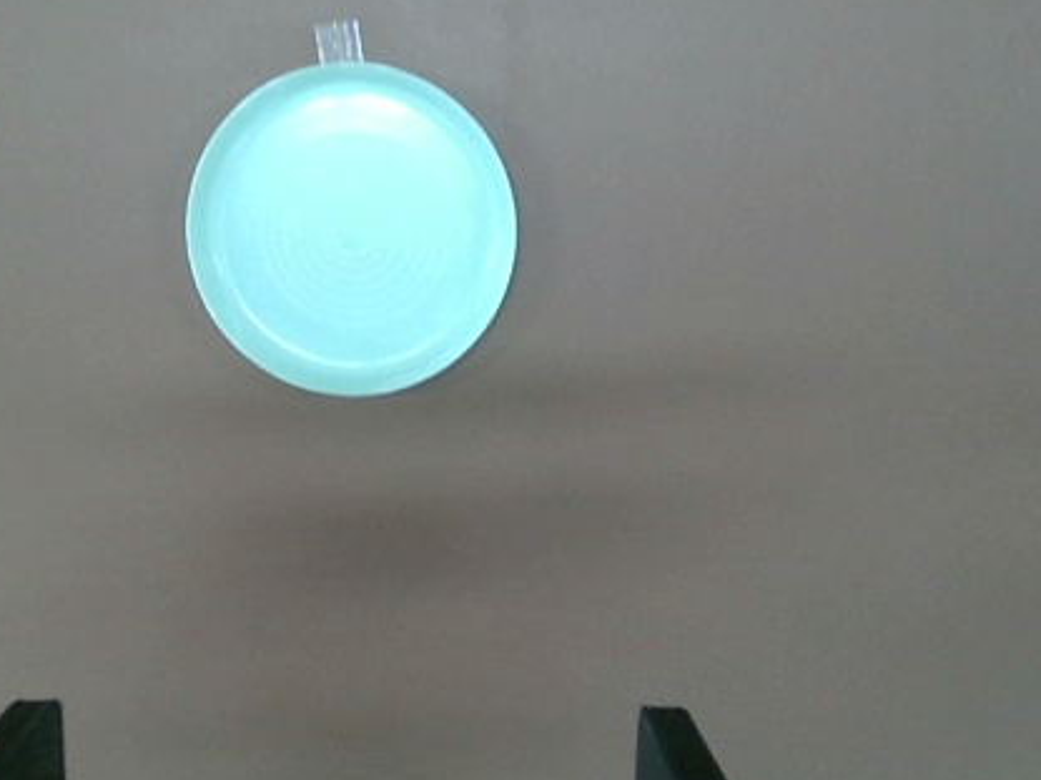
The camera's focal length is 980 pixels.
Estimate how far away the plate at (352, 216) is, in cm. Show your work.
Physical span ≈ 18.7 cm
Opposite edges: (351, 63), (351, 395)
Apparent span = 395 - 63 = 332 px
Depth = focal length · physical span / apparent span = 980 · 18.7 / 332 = 55.2 cm
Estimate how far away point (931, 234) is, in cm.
54.7
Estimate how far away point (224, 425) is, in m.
0.58
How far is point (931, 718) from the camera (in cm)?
59.9
